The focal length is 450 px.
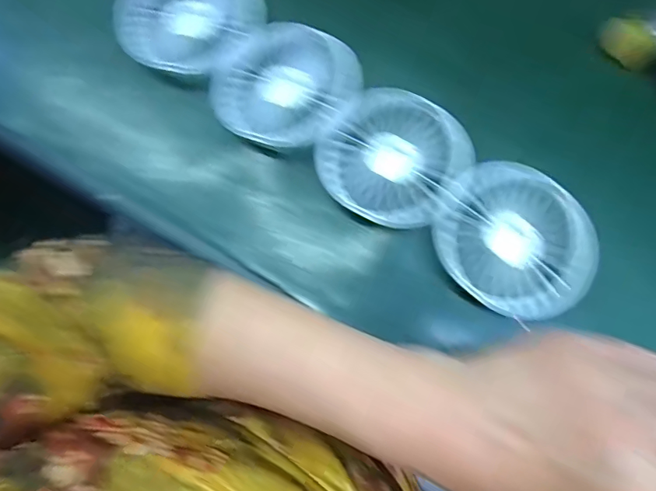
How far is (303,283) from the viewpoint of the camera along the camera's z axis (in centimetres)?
29.0

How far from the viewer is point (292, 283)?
291 mm

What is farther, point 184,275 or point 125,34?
point 125,34

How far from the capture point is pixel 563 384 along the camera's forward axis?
0.177 metres

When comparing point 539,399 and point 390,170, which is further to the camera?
point 390,170

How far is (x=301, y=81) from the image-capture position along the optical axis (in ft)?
0.993

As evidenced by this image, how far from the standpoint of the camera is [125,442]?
0.190 meters

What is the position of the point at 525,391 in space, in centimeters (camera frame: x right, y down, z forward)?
(7.9, 5.9, 18.0)

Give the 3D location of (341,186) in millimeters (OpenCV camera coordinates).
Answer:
(9, -38, 292)

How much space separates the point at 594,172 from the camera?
36.1 centimetres

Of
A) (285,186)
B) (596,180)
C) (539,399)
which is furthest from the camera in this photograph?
(596,180)

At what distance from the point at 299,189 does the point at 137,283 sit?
126 mm

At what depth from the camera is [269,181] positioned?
1.006 feet

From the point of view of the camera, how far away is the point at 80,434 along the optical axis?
0.594 ft

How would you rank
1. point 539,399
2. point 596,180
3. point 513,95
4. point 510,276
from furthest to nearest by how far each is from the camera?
point 513,95 > point 596,180 > point 510,276 > point 539,399

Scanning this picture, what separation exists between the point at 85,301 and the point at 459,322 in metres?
0.208

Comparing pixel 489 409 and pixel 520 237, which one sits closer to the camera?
pixel 489 409

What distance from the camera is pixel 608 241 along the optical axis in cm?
36.1

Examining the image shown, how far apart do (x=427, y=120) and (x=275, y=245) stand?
0.130m

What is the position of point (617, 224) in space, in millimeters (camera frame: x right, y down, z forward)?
(229, -16, 356)

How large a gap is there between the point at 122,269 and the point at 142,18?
7.92 inches

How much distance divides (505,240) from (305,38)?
0.624 ft

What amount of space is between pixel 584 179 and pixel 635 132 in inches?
1.94
